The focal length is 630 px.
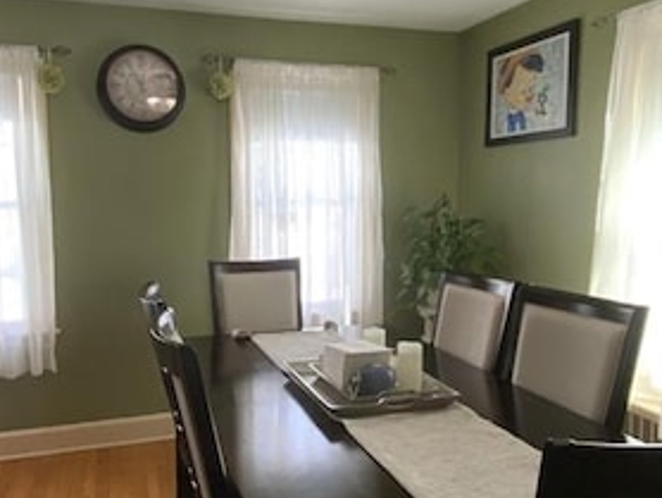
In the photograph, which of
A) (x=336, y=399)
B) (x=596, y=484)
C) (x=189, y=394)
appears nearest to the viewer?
(x=596, y=484)

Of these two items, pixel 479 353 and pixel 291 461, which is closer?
pixel 291 461

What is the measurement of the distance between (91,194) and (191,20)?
108 cm

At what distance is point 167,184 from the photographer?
3.41 m

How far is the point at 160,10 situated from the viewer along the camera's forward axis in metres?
3.33

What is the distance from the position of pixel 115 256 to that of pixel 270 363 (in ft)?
4.84

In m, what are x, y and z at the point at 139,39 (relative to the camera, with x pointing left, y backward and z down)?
(1.03, -3.30, -1.11)

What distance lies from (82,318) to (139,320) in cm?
30

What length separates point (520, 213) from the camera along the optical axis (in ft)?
11.5

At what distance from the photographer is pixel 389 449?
1492 millimetres

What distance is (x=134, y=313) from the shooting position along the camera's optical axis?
3410 mm

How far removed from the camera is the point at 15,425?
3225mm

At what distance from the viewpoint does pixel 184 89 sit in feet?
11.1

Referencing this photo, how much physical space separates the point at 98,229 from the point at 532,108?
93.6 inches

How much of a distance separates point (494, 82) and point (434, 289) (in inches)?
48.6

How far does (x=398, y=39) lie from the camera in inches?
152

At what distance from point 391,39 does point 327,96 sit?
1.98ft

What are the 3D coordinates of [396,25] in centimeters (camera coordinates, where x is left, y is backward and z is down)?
(-37, -381, -134)

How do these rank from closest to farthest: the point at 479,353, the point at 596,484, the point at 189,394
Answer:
the point at 596,484 < the point at 189,394 < the point at 479,353

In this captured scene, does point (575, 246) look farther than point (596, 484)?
Yes

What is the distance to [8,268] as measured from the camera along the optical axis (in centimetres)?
309

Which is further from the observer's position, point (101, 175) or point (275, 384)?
point (101, 175)

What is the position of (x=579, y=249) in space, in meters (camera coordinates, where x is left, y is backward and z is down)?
(-1.18, -3.10, 0.00)
